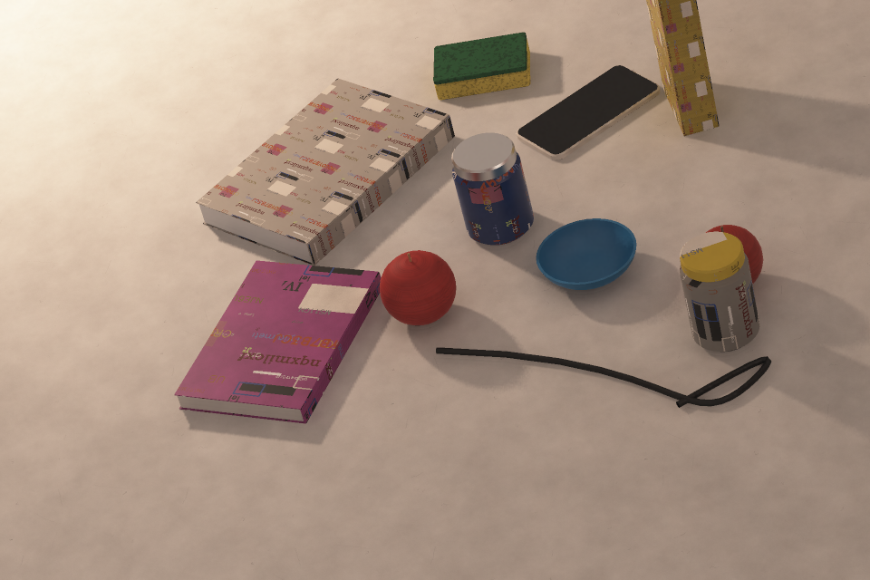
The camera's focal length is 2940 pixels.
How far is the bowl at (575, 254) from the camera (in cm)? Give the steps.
Actual span ≈ 10.2 cm
Edge pixels: (536, 254), (634, 254)
Span in the image = 634 - 536 = 98 px
Depth = focal length * actual span / span in the image = 2940 * 10.2 / 98 = 306.0 cm
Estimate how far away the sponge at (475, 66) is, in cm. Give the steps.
Actual span ≈ 11.2 cm
Edge pixels: (433, 73), (530, 58)
Span in the image = sqrt((530 - 433)^2 + (73 - 58)^2) = 98 px
Depth = focal length * actual span / span in the image = 2940 * 11.2 / 98 = 336.0 cm
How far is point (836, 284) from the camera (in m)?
2.972
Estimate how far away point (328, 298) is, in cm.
308.9
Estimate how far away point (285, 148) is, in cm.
329.2
